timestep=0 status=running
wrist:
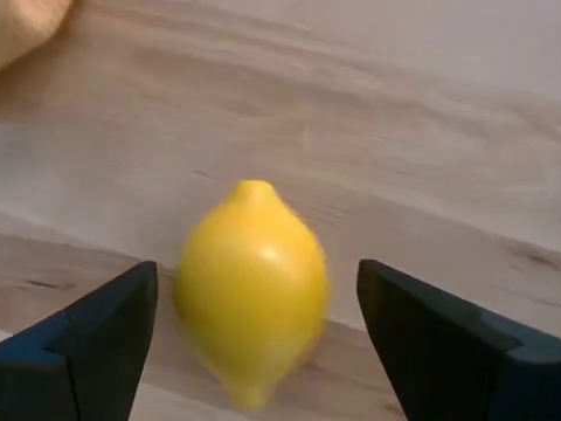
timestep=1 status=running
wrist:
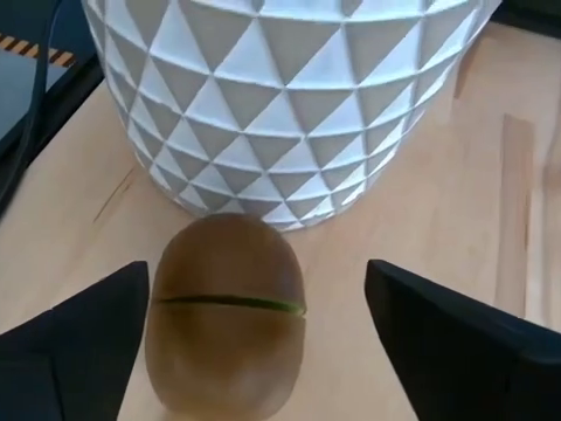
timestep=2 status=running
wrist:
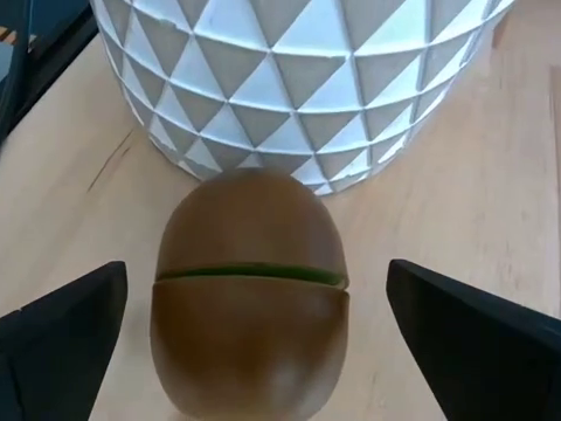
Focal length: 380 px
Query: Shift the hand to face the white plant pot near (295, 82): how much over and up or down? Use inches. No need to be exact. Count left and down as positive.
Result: (+0, -2)
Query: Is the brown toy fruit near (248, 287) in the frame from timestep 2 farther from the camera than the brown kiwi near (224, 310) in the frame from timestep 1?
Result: no
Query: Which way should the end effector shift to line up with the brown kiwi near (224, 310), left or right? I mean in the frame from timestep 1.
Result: left
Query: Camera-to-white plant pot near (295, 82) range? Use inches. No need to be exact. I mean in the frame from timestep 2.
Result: 4
